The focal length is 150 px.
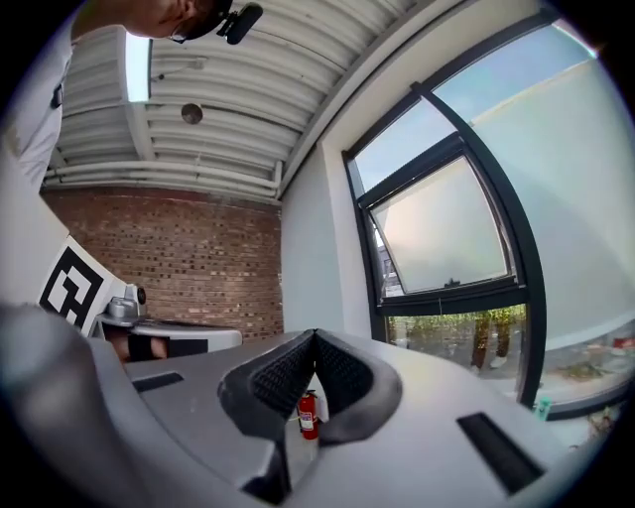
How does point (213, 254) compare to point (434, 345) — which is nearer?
point (434, 345)

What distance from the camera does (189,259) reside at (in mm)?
1372

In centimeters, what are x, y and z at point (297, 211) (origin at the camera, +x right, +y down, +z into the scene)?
(-23.0, -49.5, 164.0)

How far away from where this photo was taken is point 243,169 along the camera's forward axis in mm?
1794

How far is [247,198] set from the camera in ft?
6.295

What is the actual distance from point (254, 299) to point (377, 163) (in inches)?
75.58

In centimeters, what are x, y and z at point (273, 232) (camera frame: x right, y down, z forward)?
(-62.0, -32.3, 203.7)

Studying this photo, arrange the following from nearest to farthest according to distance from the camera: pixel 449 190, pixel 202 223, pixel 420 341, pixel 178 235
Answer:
pixel 449 190 < pixel 420 341 < pixel 178 235 < pixel 202 223

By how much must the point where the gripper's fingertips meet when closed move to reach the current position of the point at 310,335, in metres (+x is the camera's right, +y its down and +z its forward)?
(0.002, 0.005, -0.006)

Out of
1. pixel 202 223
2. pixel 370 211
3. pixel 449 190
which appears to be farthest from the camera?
pixel 202 223

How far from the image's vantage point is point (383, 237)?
3.892 feet

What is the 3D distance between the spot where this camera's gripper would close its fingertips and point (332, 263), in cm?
91.1

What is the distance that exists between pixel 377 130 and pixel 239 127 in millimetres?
1423

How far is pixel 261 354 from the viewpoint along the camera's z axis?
0.215 feet

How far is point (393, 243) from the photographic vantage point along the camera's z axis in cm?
116.9

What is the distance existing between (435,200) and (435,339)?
3.092 feet

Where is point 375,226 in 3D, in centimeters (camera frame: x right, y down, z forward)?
(48.3, -24.2, 118.9)

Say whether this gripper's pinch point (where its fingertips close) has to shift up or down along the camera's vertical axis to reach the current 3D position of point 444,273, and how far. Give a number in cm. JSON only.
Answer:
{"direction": "down", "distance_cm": 7.5}

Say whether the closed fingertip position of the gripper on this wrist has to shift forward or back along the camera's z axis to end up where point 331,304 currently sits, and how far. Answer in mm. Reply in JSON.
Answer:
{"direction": "forward", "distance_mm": 874}

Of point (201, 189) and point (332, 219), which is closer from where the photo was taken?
point (332, 219)

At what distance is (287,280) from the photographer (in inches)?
68.76

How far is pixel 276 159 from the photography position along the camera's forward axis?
175.2 cm

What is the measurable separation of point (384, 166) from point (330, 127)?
0.639m

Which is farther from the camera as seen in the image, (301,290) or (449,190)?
(301,290)

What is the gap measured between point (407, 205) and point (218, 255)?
1.952 m

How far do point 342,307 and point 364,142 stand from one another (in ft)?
4.926

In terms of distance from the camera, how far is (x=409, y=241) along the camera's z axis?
3.471ft
